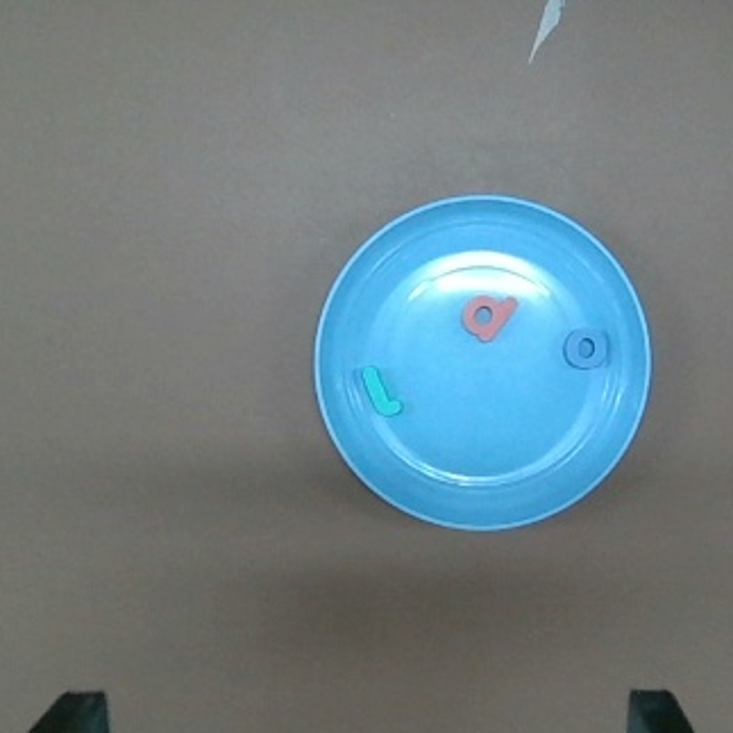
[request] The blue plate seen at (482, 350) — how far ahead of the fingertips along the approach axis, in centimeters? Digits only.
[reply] 38.0
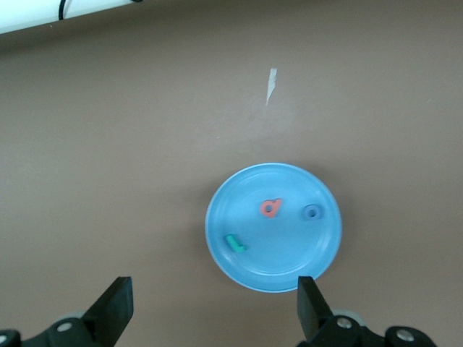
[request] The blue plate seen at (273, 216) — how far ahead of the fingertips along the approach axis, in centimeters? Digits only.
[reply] 26.6
